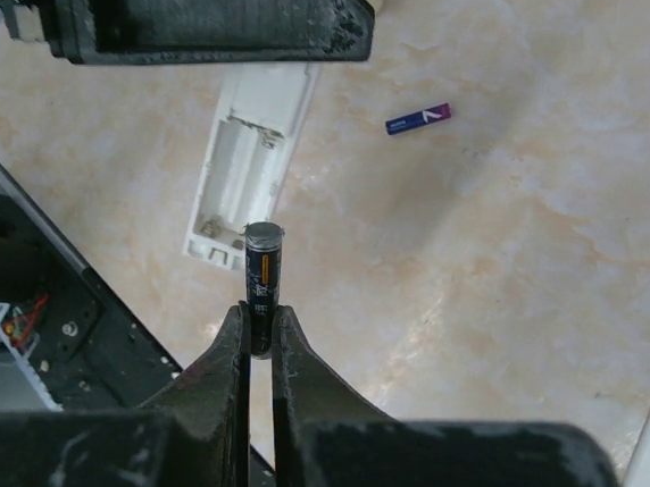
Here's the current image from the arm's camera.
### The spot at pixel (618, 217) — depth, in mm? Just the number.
303

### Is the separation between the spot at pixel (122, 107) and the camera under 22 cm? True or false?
false

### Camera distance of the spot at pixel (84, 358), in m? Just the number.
0.431

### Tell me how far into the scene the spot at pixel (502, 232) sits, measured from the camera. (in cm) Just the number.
32.4

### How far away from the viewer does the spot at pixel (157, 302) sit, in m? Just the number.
0.415

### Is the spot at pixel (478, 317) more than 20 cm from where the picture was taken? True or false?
true

